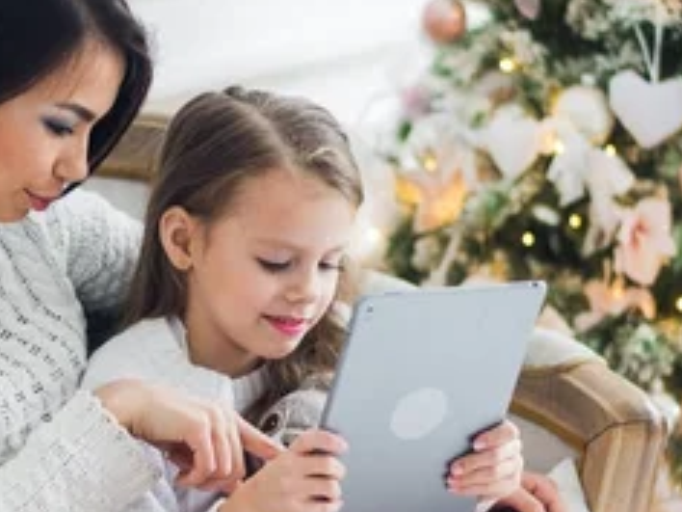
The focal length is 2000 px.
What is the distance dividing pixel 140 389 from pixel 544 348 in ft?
1.74

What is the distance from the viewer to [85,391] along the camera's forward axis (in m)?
1.75

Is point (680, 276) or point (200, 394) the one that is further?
point (680, 276)

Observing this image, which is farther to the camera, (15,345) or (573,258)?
(573,258)

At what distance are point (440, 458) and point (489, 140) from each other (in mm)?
781

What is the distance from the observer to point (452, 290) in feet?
5.51

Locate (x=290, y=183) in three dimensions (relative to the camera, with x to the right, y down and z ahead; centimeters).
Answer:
(-5, -7, 184)

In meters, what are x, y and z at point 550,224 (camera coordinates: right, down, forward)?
(0.27, -0.04, 2.57)

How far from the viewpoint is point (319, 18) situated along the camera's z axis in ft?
10.9

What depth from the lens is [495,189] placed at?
8.31 feet

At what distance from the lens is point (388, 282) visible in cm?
221

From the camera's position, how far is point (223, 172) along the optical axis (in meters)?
1.88

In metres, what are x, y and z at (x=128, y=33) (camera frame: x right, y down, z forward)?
(-0.19, -0.20, 1.83)

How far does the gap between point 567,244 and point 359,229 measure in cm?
30

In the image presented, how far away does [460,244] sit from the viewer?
8.56 feet

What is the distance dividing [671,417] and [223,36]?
1.20 meters

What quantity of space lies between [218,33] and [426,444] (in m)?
1.40

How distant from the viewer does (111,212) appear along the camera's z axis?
2138 millimetres

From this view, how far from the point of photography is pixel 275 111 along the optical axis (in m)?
1.90

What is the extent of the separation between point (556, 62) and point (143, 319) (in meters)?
0.80

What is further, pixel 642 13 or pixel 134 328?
pixel 642 13
